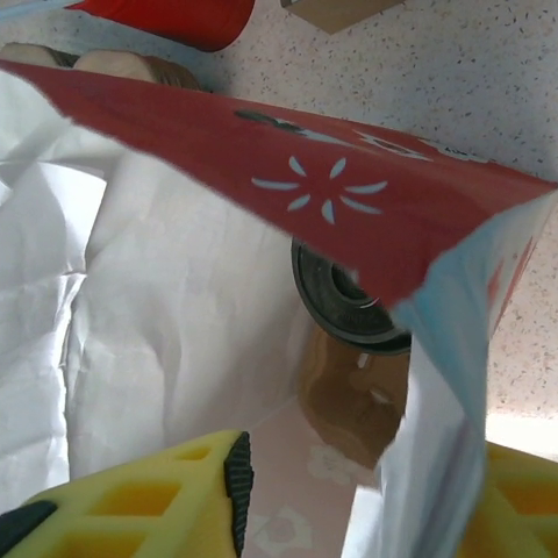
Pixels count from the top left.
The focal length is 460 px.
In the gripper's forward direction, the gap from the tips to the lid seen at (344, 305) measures 12 centimetres.
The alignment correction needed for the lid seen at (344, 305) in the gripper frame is 1 centimetre right and 3 centimetres down.
